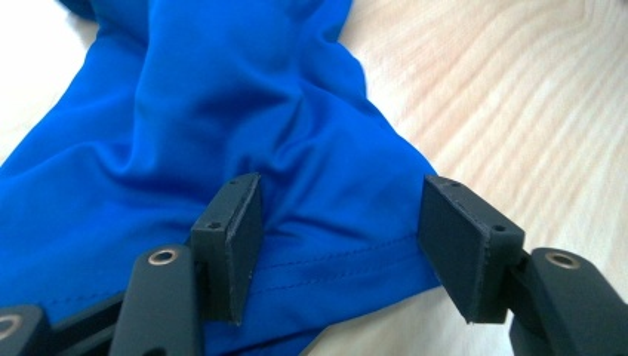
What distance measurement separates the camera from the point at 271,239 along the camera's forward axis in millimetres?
97

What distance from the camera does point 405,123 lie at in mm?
141

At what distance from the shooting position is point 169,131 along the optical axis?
0.324 feet

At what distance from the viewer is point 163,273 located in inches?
2.43

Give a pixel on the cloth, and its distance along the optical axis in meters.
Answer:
(222, 134), 0.109 meters

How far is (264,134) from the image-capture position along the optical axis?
0.114 metres

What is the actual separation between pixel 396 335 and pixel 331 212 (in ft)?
0.154

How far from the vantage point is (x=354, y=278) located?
0.301 ft

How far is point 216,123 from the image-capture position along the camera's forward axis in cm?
10.8

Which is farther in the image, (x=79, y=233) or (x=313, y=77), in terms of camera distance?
(x=313, y=77)

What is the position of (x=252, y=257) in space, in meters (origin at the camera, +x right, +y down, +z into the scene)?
(-0.016, 0.021, 0.084)

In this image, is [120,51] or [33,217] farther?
[120,51]

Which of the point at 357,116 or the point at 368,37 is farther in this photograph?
the point at 368,37

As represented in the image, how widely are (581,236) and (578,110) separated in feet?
0.221

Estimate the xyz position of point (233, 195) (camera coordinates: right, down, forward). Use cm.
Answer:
(-2.1, 0.5, 8.4)

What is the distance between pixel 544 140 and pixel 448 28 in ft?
0.247

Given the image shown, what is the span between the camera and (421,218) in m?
0.096

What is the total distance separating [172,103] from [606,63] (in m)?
0.219
